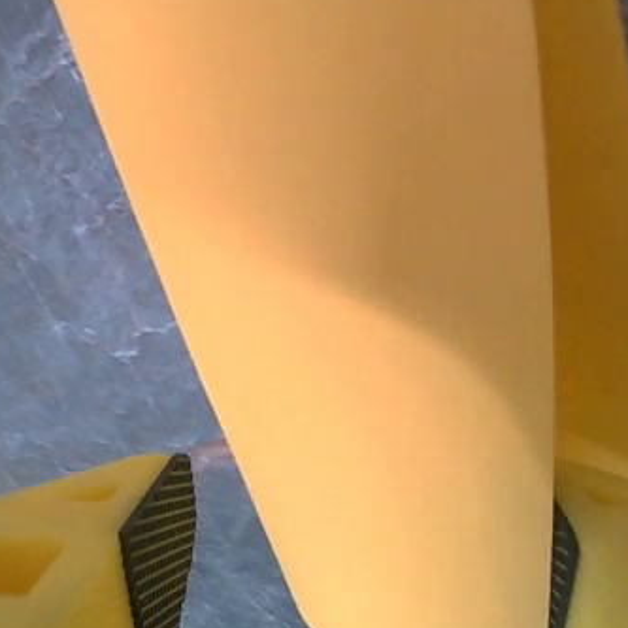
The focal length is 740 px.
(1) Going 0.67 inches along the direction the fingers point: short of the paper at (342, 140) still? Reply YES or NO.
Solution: YES
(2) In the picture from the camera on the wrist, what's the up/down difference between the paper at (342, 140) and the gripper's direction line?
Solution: up by 1.4 inches
